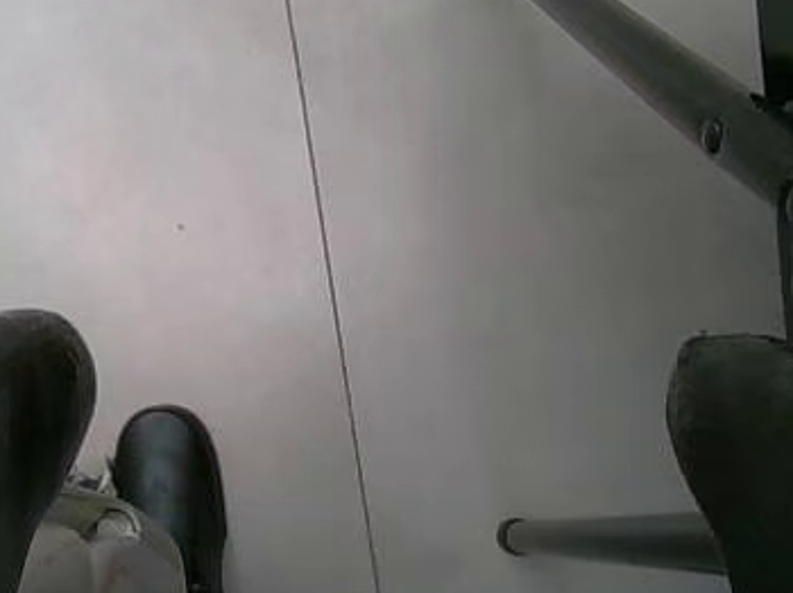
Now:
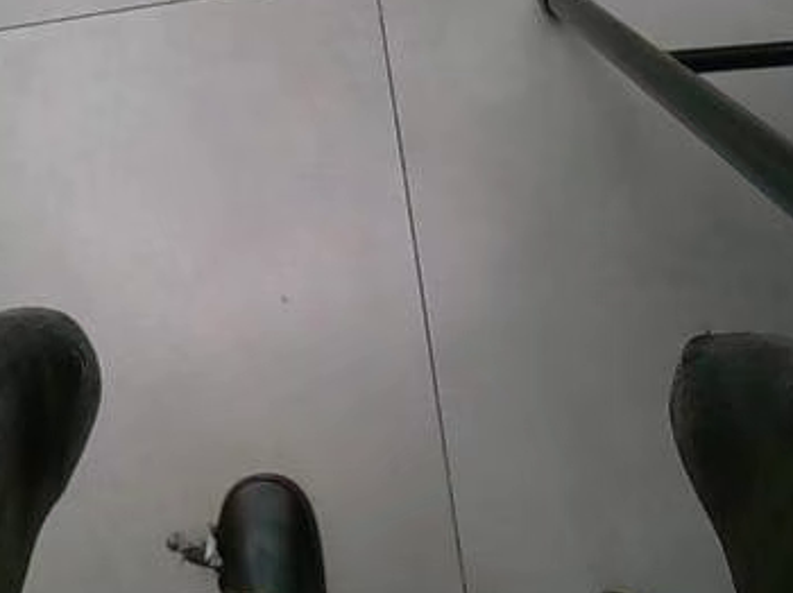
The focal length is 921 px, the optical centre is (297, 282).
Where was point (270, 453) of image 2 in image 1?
[168, 383]
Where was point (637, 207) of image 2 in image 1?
[539, 128]
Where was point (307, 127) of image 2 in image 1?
[202, 51]
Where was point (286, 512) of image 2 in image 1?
[183, 443]
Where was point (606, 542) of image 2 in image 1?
[509, 468]
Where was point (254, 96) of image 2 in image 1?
[149, 19]
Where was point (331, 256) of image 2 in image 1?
[229, 182]
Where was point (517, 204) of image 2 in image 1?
[417, 127]
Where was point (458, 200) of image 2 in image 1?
[358, 123]
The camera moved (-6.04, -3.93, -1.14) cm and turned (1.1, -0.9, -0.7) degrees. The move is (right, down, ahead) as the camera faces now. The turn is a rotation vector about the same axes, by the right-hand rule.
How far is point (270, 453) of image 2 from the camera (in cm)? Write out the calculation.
Same point in image 1: (168, 383)
Lens distortion: small
Corrected for the turn = (168, 383) rotated by (-1.1, 0.9, 0.7) degrees = (181, 399)
Parallax in x = 181 - 270 = -89 px
Pixels from centre = 181 - 297 = -116 px
Depth = (focal length * move right - pixels from centre * move ahead) / parallax = (921 * (-6.04) - (-116) * (-1.14)) / (-89) = (-5562.84 - 132.24) / (-89) = -5695.08 / (-89) = 64.0 cm
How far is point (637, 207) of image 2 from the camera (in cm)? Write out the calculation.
Same point in image 1: (539, 128)
Lens distortion: small
Corrected for the turn = (539, 128) rotated by (-1.1, 0.9, 0.7) degrees = (556, 149)
Parallax in x = 556 - 637 = -81 px
Pixels from centre = 556 - 297 = 259 px
Depth = (focal length * move right - pixels from centre * move ahead) / parallax = (921 * (-6.04) - 259 * (-1.14)) / (-81) = (-5562.84 - (-295.26)) / (-81) = -5267.58 / (-81) = 65.0 cm
